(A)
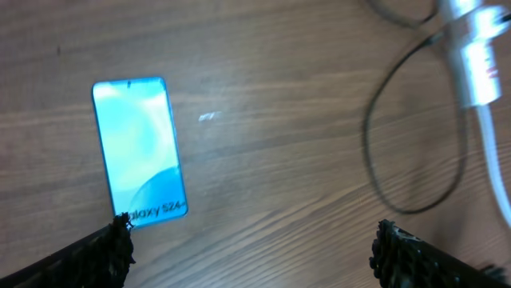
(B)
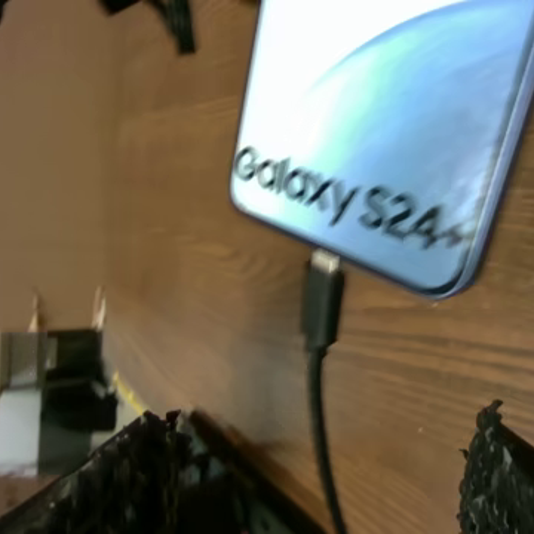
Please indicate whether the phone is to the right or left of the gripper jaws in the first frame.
left
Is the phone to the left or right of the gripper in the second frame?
right
